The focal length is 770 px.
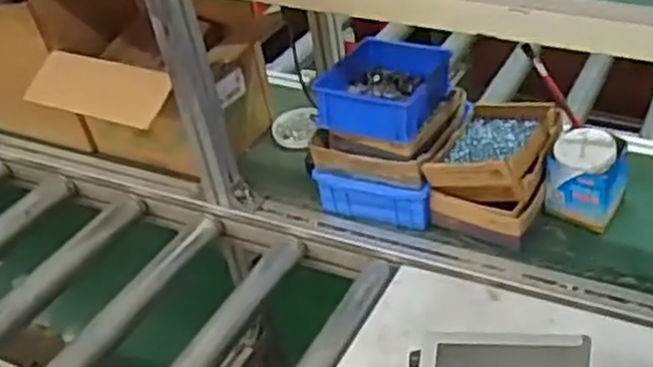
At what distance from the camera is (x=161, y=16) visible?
3.340 ft

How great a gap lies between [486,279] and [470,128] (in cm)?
24.1

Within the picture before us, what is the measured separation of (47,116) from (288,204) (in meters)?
0.482

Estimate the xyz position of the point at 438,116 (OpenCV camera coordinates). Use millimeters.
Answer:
(166, -98, 1110)

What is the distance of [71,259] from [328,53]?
1.739 feet

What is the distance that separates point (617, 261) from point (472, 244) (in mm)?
200

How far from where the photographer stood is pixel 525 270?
1.007 metres

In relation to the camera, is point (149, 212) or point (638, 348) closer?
point (638, 348)

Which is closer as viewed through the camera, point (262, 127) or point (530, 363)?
point (530, 363)

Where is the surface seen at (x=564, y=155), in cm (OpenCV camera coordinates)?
(33.0, -3.8, 102.6)

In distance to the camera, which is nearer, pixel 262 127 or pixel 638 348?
pixel 638 348

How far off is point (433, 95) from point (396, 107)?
11.8cm

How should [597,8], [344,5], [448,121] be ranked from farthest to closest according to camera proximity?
[448,121], [344,5], [597,8]

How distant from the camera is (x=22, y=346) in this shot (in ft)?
4.446

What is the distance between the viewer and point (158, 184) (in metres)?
1.352

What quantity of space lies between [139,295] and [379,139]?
1.376ft

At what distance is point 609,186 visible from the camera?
101.3cm

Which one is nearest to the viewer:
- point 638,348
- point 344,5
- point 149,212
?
point 638,348

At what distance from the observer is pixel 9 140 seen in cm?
147.9

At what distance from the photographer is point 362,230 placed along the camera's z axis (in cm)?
113.4

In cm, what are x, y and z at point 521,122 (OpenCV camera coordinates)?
(29.0, -9.0, 110.9)

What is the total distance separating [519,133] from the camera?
3.563 ft

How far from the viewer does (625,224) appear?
3.430ft
